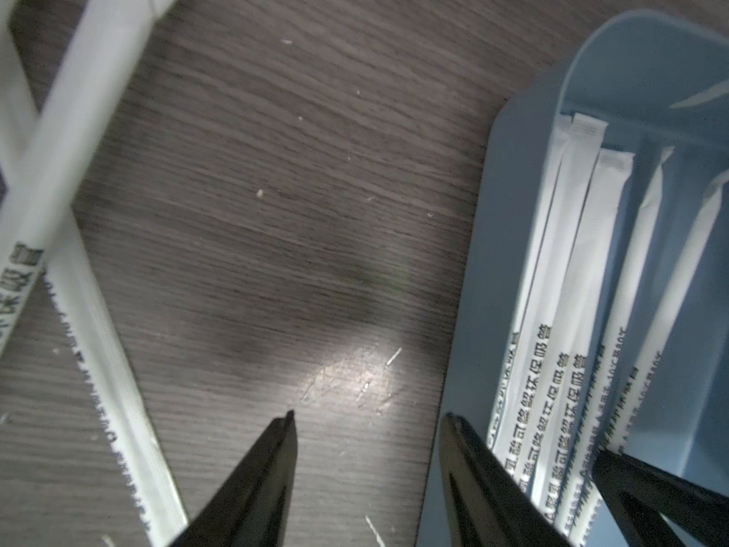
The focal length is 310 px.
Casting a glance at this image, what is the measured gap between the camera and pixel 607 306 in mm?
145

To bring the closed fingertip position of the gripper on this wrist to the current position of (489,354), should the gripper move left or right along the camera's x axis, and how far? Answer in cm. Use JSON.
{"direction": "right", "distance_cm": 4.2}

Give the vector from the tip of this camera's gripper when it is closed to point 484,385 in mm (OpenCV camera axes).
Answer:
(41, -13, 6)

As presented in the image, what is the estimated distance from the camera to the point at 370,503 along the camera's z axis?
0.144 meters

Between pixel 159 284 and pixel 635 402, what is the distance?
219mm

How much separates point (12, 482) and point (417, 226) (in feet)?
0.549

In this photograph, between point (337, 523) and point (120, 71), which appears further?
point (337, 523)

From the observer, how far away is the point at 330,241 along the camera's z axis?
0.115 metres

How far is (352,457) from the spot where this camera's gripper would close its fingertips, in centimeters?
4.9

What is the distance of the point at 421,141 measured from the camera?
0.379 feet

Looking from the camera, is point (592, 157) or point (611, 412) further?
point (611, 412)

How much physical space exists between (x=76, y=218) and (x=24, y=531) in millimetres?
109

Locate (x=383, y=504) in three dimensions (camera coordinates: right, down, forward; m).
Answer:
(0.009, 0.101, 0.146)

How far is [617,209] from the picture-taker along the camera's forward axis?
0.445 ft

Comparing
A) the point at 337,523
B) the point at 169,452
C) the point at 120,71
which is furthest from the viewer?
the point at 337,523

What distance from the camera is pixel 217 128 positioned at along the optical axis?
0.098 m

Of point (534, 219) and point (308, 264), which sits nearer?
point (534, 219)

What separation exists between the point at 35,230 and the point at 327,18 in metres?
0.109

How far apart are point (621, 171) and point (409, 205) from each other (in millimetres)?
90

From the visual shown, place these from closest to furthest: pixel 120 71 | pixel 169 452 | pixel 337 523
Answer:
1. pixel 120 71
2. pixel 169 452
3. pixel 337 523

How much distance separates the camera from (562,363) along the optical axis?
14.0 centimetres

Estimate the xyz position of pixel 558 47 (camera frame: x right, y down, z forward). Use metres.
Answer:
(0.077, -0.084, 0.120)

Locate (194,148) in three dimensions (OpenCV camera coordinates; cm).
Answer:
(-5.6, -3.8, 9.8)

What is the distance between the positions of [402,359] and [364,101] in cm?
9.7

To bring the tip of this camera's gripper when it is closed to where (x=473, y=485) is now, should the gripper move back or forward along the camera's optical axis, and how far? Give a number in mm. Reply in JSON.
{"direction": "back", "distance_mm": 32}

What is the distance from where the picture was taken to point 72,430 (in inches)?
4.21

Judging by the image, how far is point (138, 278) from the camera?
102 mm
